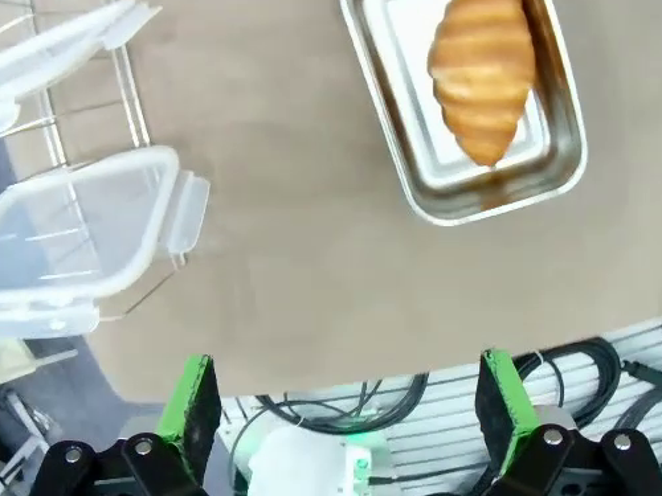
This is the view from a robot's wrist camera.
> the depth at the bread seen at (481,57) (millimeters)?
281 mm
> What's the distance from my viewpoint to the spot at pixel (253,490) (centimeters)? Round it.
59 cm
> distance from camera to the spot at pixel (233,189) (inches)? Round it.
15 in
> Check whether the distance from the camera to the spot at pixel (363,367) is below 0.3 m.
no
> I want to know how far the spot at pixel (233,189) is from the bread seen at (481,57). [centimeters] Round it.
22 cm
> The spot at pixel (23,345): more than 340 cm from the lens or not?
no
